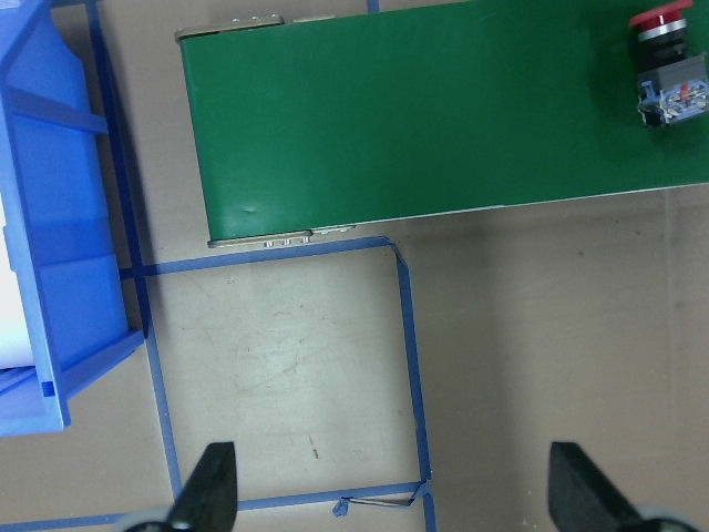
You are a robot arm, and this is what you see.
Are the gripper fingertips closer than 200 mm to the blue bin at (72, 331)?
No.
